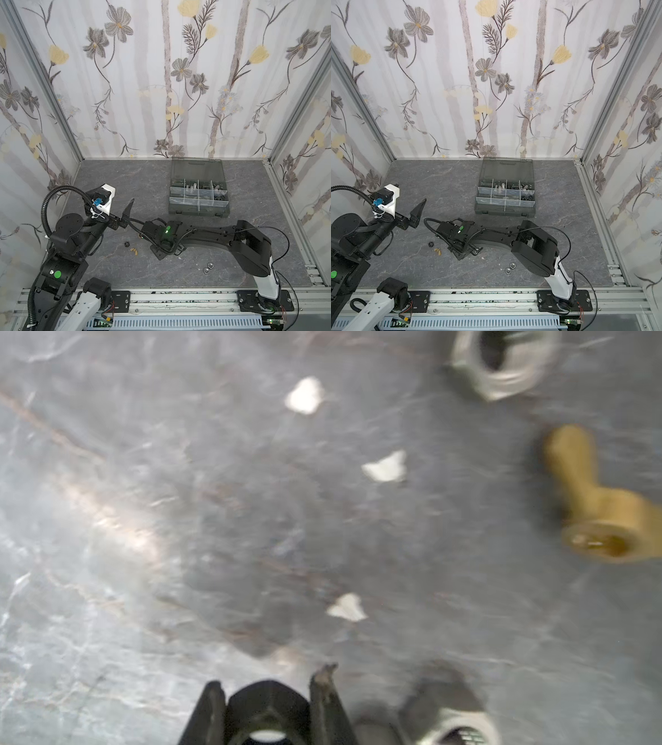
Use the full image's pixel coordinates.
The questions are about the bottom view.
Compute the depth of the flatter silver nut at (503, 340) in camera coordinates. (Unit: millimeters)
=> Roughly 106 mm.
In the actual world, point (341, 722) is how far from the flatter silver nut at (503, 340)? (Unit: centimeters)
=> Just about 9.7 cm.
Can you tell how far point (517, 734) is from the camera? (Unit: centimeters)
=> About 15.0 cm.
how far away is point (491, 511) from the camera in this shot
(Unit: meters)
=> Roughly 0.122 m.
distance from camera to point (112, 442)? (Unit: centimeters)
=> Depth: 9.3 cm.
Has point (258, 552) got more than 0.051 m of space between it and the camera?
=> yes
